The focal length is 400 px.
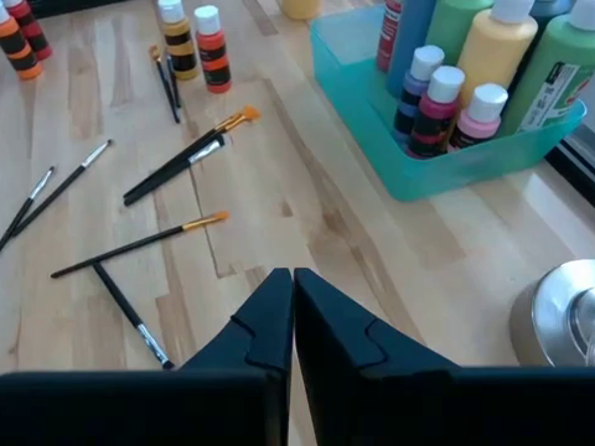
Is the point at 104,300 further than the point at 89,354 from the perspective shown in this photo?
Yes

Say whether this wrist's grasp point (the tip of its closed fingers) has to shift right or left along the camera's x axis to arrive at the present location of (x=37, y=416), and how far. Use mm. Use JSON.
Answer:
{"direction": "left", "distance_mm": 22}

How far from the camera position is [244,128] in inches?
18.37

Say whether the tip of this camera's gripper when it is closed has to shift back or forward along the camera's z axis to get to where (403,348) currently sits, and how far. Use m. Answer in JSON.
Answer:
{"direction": "back", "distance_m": 0.044}

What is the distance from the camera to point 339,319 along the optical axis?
0.076m

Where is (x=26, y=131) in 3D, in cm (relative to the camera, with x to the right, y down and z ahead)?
(-33.4, -11.3, 46.4)

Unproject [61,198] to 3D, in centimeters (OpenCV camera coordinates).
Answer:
(-25.0, -2.6, 40.4)

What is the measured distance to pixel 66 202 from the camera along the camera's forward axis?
40.1 centimetres

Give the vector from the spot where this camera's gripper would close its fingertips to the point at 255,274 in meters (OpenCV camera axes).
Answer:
(-0.038, 0.027, 0.246)

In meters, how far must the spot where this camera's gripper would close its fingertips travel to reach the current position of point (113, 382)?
0.078

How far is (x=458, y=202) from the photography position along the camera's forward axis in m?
0.407

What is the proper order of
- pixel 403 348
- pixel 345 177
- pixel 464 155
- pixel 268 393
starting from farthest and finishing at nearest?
pixel 345 177 → pixel 464 155 → pixel 403 348 → pixel 268 393

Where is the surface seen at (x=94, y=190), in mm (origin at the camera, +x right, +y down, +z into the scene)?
(-217, -35, 411)

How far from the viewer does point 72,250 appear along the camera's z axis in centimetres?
36.7

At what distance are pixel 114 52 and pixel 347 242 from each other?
0.448 m

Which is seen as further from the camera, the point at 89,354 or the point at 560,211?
the point at 560,211

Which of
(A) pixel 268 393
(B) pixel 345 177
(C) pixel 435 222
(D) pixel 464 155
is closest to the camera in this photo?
(A) pixel 268 393

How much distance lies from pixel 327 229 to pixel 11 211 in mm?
328

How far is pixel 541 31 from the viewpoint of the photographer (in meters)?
0.347

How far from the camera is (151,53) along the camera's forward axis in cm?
55.6

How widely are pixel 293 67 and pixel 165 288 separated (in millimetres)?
344

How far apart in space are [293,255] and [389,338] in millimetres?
300

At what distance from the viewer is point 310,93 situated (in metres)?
0.503

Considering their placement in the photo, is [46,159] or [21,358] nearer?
[21,358]

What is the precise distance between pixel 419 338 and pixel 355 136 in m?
0.229

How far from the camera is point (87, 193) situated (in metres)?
0.408

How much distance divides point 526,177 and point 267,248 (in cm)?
27.4
